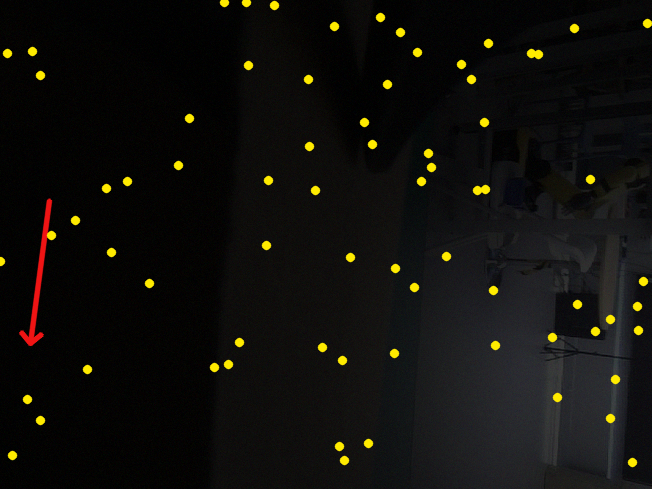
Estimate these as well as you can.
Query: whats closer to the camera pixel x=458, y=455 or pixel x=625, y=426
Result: pixel x=458, y=455
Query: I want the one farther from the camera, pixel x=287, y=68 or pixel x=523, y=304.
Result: pixel x=523, y=304
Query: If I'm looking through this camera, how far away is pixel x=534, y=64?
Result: 1.71m
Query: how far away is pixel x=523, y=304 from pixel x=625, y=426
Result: 1.58m
